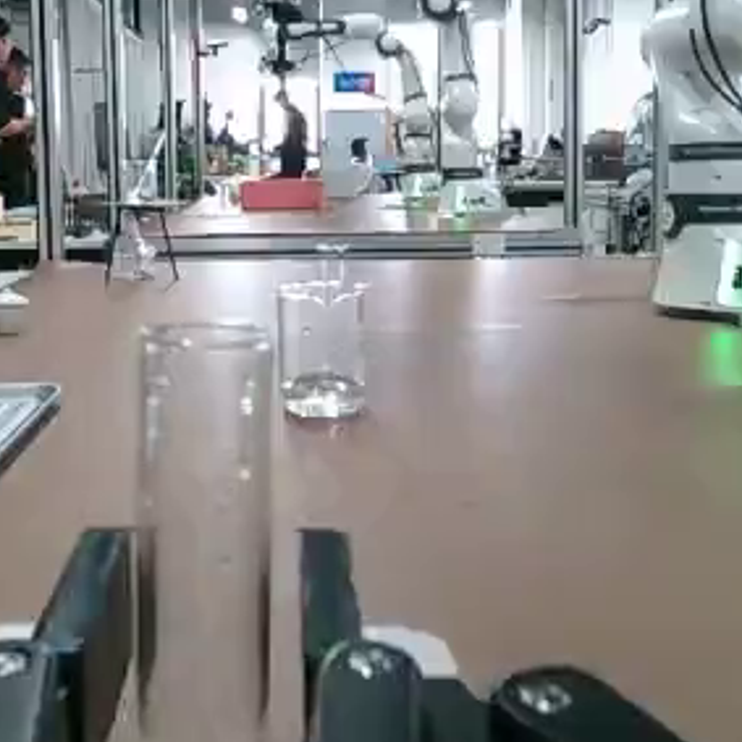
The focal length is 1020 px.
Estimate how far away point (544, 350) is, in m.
1.02
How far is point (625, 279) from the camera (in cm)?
157.4
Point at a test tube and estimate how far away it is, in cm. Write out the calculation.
Position in the image: (205, 583)
Edge pixels: (142, 593), (268, 593)
Apparent size = 268 - 142 = 126 px
Real size ~ 1.7 cm
Distance = focal length * real size / apparent size = 1020 * 1.7 / 126 = 13.8 cm
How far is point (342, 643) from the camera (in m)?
0.11
